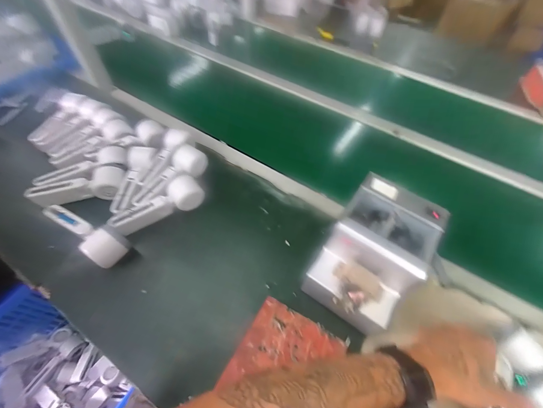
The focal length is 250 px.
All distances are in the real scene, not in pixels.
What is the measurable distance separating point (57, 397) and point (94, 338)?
547mm

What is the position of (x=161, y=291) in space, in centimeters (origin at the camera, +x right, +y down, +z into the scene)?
(-19.6, 15.7, 44.7)

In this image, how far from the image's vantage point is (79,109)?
1.872 ft

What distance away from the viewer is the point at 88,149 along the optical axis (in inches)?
20.98

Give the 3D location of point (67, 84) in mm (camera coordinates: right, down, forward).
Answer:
(-595, -349, 729)

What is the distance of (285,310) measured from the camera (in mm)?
374

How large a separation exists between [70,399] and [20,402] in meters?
0.129

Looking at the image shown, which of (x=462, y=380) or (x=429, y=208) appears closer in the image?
(x=462, y=380)

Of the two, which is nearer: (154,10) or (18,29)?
(18,29)

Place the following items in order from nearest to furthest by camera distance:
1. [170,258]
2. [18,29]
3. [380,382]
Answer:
[380,382] → [170,258] → [18,29]

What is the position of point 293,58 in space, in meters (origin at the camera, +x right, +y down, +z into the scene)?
(0.113, -0.740, 1.278)

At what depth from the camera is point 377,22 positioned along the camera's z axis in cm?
99.3

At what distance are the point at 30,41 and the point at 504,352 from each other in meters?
1.200

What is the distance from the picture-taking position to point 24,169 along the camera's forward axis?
697 mm

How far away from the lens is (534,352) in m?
0.343

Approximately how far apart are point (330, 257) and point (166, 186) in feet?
1.096

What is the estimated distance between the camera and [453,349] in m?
0.310

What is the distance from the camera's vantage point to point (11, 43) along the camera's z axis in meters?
0.616

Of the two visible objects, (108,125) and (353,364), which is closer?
(353,364)

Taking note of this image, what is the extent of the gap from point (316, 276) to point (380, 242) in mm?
103

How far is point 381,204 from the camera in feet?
1.227

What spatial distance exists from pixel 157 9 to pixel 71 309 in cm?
112.7

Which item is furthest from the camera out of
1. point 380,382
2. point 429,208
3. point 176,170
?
point 176,170
